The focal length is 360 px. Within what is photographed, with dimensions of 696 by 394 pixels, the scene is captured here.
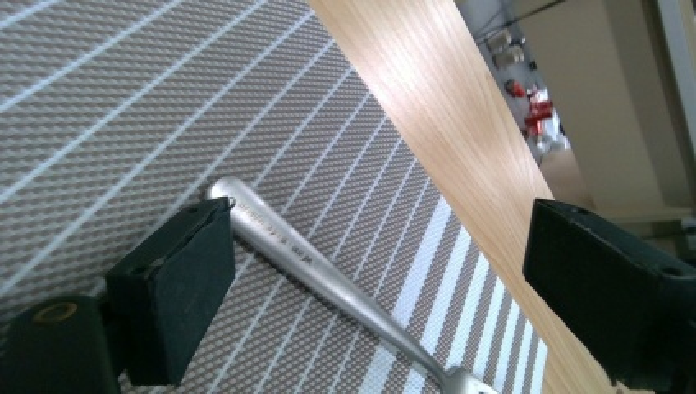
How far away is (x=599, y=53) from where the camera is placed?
1.209 m

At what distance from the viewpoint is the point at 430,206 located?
0.173 m

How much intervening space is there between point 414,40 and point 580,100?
1.485m

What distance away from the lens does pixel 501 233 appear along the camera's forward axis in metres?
0.220

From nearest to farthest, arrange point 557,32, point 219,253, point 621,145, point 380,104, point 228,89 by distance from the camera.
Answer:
point 219,253, point 228,89, point 380,104, point 557,32, point 621,145

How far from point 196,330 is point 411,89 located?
0.477 ft

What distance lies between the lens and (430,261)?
0.166 metres

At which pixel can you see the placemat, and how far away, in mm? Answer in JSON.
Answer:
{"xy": [123, 105], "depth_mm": 89}

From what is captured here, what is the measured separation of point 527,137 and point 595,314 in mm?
2256

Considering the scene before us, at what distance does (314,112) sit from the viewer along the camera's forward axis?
131 millimetres

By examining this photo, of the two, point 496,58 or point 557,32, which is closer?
point 557,32

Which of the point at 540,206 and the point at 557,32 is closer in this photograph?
the point at 540,206

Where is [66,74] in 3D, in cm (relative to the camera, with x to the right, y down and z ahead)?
(-6.5, -2.9, 8.2)

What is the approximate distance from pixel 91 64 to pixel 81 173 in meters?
0.027

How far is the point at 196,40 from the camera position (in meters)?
0.104

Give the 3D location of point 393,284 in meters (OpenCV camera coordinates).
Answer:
(0.019, 0.036, 0.147)

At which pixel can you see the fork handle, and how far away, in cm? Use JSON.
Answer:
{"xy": [312, 263], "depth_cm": 11.4}

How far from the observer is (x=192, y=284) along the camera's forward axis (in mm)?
68

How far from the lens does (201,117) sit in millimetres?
102
